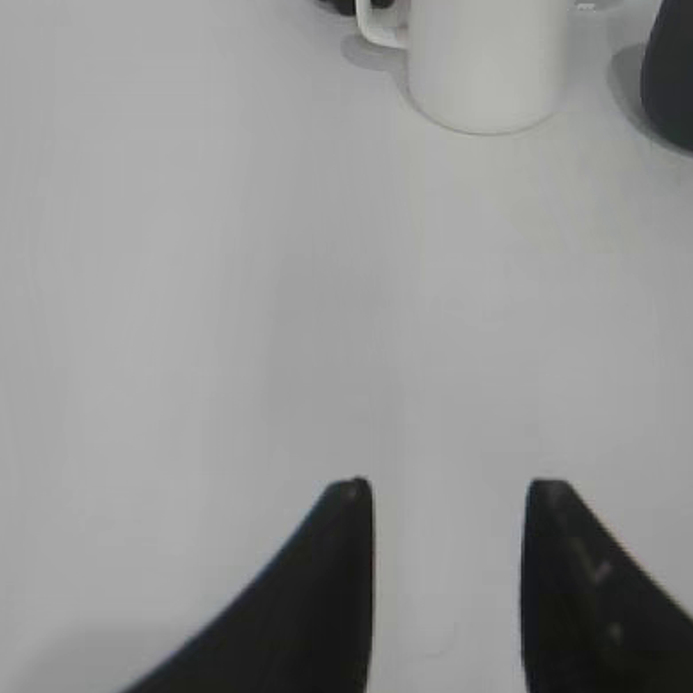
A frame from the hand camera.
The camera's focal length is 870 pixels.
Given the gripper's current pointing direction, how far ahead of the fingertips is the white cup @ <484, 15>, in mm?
About 352 millimetres.
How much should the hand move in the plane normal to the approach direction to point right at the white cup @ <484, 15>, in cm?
It's 2.4 centimetres right and 5.6 centimetres up in the gripper's frame.
